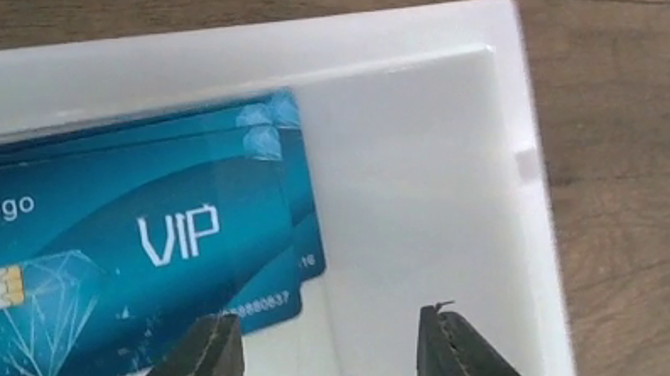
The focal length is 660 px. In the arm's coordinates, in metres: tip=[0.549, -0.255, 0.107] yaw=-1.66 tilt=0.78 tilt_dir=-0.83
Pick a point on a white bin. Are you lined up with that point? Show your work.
White bin: pixel (289, 48)
Going straight down, the gripper lands at: (150, 287)
Gap right in the image ~ 0.000 m
Gap up in the image ~ 0.046 m
Image right, in the arm's axes = (cos(yaw), sin(yaw)) = (cos(-1.66), sin(-1.66)) = (-0.089, -0.996)
Image up, in the arm's axes = (-sin(yaw), cos(yaw)) = (0.996, -0.089)
Move = gap right * image right + gap up * image up = 0.000 * (-0.089, -0.996) + 0.046 * (0.996, -0.089) = (0.046, -0.004) m
New position = tip + move = (0.549, -0.255) + (0.046, -0.004) = (0.595, -0.259) m
Distance to move = sqrt(0.046**2 + (-0.004)**2) = 0.046 m
Lined up (within 0.02 m)? 0.046 >= 0.02, so no
